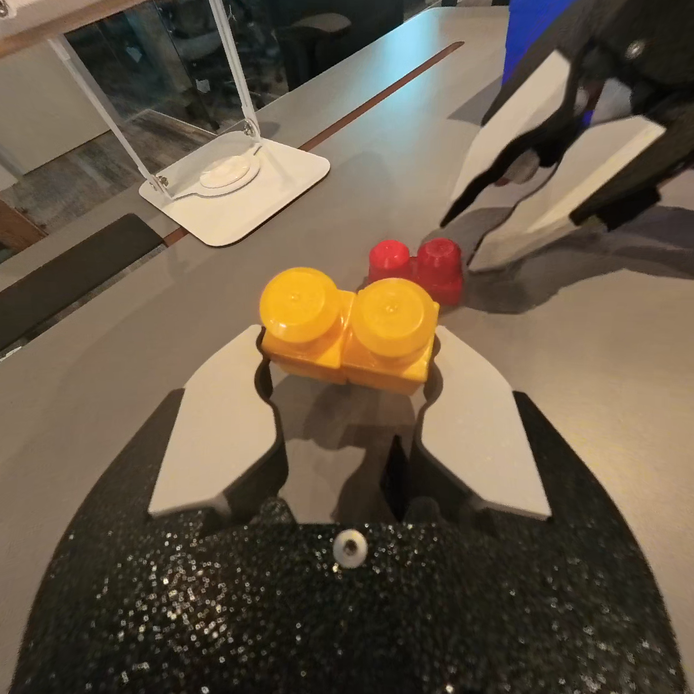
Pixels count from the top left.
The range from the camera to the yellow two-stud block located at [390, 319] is 8.7 centimeters.
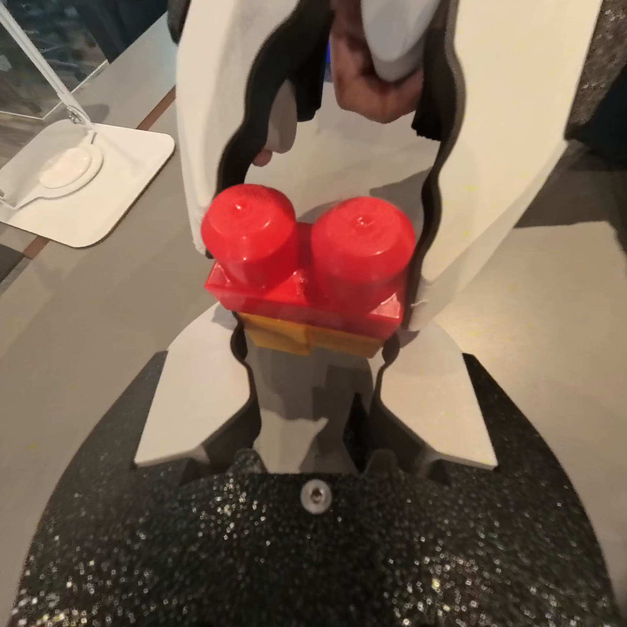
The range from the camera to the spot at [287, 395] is 18.2 centimeters.
